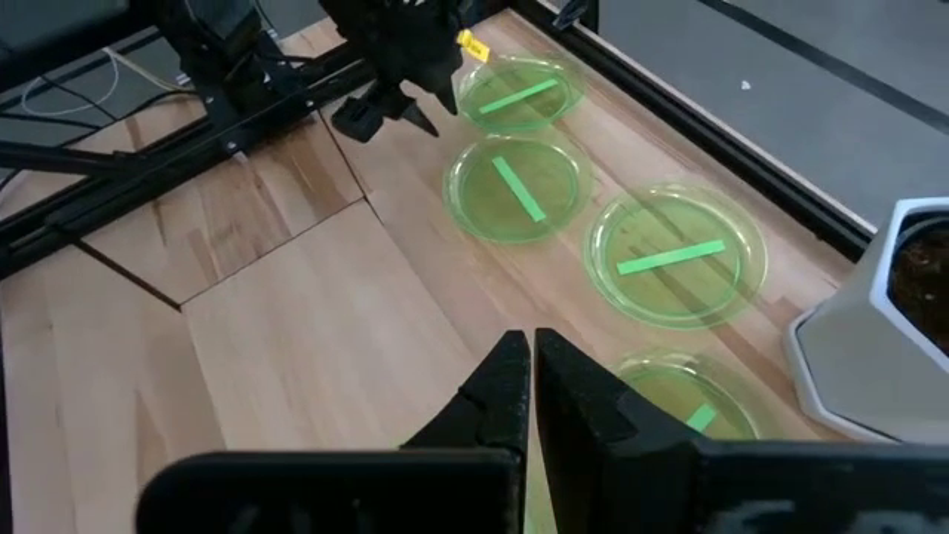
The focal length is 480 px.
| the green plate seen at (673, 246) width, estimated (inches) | 6 |
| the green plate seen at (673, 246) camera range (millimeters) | 453 |
